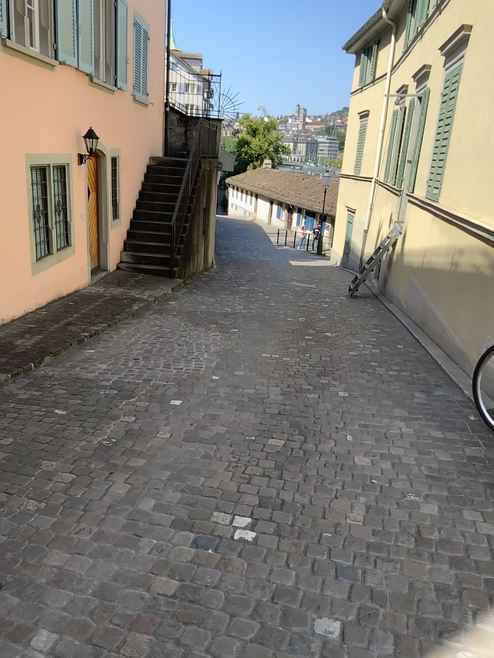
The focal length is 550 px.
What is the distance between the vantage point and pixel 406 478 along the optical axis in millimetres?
3043

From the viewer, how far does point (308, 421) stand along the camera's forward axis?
3.78 meters

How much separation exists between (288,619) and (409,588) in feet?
1.75

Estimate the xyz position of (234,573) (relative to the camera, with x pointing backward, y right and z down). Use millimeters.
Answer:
(-2215, -56, 992)

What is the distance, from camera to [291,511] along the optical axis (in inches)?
105

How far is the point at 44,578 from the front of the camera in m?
2.13

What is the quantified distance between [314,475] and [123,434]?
123 centimetres

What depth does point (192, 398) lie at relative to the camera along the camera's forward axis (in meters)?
4.12

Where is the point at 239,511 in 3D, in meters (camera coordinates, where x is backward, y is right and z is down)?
(-2.65, -0.04, 0.89)

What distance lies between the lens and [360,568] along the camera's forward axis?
90.1 inches

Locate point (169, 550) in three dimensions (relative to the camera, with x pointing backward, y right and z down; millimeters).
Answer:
(-2344, -333, 951)

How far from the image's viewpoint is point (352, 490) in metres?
2.89

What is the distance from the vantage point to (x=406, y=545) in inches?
96.6

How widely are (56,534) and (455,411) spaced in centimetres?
287

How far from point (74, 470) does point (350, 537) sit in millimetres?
1490

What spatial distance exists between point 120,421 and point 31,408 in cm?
67

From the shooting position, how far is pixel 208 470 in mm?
3047
